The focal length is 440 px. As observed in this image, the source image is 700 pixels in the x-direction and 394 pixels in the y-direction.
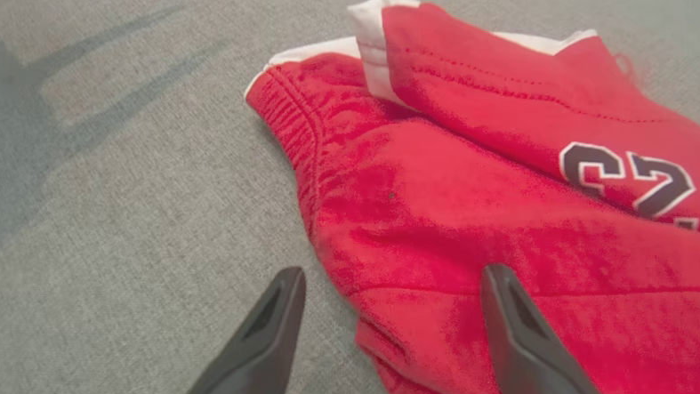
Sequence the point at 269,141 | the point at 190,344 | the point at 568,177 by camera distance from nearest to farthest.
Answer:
the point at 568,177 → the point at 190,344 → the point at 269,141

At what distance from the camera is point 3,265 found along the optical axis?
0.161 metres

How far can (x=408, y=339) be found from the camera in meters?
0.108

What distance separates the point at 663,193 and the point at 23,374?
19.3cm

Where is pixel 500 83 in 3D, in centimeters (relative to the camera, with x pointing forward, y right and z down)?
(13.5, 4.7, -3.6)

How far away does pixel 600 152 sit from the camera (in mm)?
119

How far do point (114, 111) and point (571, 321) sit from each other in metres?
0.203

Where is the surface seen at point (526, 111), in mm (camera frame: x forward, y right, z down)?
(130, 53, -26)

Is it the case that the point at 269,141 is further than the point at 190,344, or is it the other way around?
the point at 269,141

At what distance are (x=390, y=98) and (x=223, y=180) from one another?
77 millimetres

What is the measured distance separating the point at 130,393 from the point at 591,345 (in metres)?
0.129

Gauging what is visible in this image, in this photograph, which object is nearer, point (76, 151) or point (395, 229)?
point (395, 229)

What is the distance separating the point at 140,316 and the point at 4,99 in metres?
0.144

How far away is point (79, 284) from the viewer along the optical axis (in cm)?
15.5

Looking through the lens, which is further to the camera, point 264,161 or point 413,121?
point 264,161

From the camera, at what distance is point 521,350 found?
0.079 m

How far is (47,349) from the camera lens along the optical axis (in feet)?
0.466

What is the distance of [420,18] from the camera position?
142 mm

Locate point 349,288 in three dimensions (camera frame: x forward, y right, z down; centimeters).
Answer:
(12.1, 0.0, 2.5)

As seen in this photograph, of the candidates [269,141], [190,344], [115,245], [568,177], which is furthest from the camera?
[269,141]

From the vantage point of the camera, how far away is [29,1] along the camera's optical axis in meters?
0.275

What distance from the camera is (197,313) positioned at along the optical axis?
5.75 inches

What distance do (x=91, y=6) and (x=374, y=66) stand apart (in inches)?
8.45
